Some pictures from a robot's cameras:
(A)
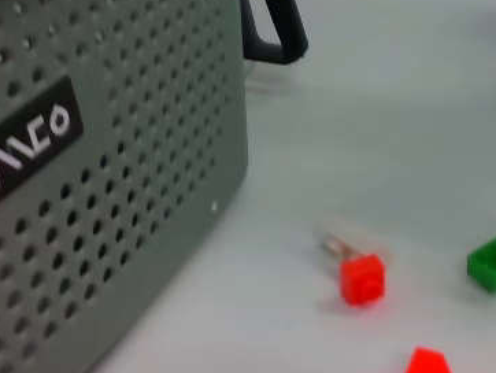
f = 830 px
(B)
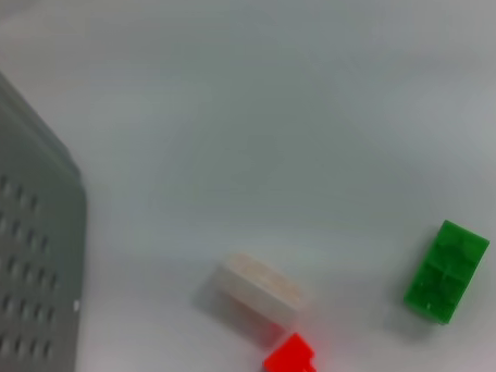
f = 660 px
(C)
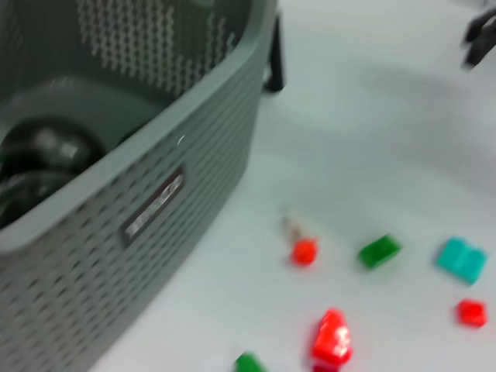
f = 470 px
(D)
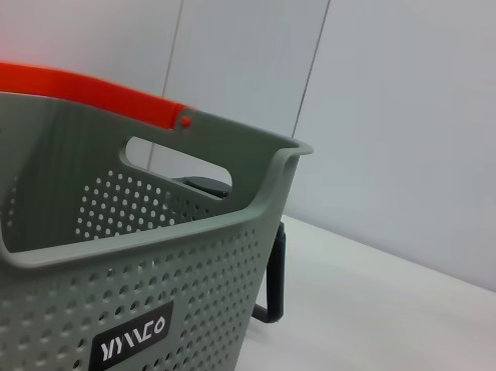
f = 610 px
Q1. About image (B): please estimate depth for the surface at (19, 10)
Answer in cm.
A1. Approximately 28.9 cm.

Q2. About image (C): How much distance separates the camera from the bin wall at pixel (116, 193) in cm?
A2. Approximately 21.5 cm.

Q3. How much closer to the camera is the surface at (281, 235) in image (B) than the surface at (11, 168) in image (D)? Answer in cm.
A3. 25.5 cm.

